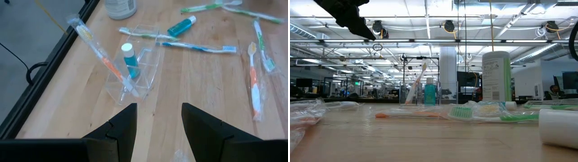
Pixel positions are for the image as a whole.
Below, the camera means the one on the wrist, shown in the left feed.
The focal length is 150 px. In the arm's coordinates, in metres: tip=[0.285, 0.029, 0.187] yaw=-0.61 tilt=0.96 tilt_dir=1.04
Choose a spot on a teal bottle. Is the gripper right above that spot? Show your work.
Teal bottle: at (129, 59)
Going straight down, the gripper lands at: (163, 152)
Gap right in the image ≈ -0.056 m
Gap up in the image ≈ 0.165 m
Image right, in the arm's axes = (cos(yaw), sin(yaw)) = (cos(-0.61), sin(-0.61)) = (0.820, -0.573)
Image up, in the arm's axes = (-sin(yaw), cos(yaw)) = (0.573, 0.820)
Move = gap right * image right + gap up * image up = -0.056 * (0.820, -0.573) + 0.165 * (0.573, 0.820) = (0.049, 0.167) m
Target = tip + move = (0.285, 0.029) + (0.049, 0.167) = (0.334, 0.196) m
Distance to move = sqrt(0.049^2 + 0.167^2) = 0.174 m
Lined up (within 0.02 m)? 0.174 >= 0.02, so no
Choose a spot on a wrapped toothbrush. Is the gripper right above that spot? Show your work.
Wrapped toothbrush: at (101, 56)
Going straight down, the gripper lands at: (163, 152)
Gap right in the image ≈ -0.102 m
Gap up in the image ≈ 0.147 m
Image right, in the arm's axes = (cos(yaw), sin(yaw)) = (cos(-0.61), sin(-0.61)) = (0.820, -0.573)
Image up, in the arm's axes = (-sin(yaw), cos(yaw)) = (0.573, 0.820)
Move = gap right * image right + gap up * image up = -0.102 * (0.820, -0.573) + 0.147 * (0.573, 0.820) = (0.001, 0.179) m
Target = tip + move = (0.285, 0.029) + (0.001, 0.179) = (0.286, 0.208) m
Distance to move = sqrt(0.001^2 + 0.179^2) = 0.179 m
Lined up (within 0.02 m)? 0.179 >= 0.02, so no
